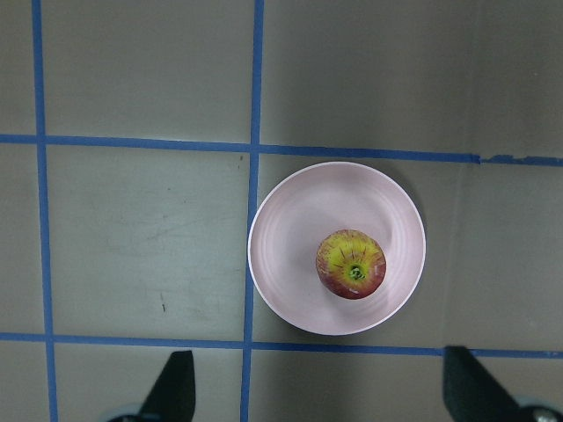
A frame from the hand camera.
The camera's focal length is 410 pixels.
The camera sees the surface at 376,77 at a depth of 455 millimetres.
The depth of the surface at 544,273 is 492 millimetres.
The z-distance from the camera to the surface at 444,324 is 501 millimetres.
